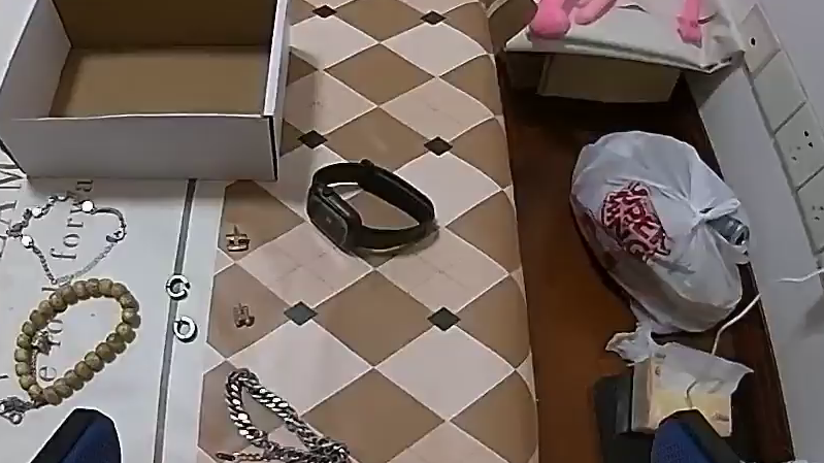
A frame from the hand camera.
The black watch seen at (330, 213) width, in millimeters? About 77 millimeters.
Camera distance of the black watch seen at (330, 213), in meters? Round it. About 0.36 meters.
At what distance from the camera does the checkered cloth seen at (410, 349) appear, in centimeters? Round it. About 36 centimeters.
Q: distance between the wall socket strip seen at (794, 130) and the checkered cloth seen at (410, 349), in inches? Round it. About 26 inches.
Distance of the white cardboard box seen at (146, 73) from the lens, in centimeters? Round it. About 43 centimeters.
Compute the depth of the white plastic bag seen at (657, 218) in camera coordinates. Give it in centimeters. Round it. About 72 centimeters.
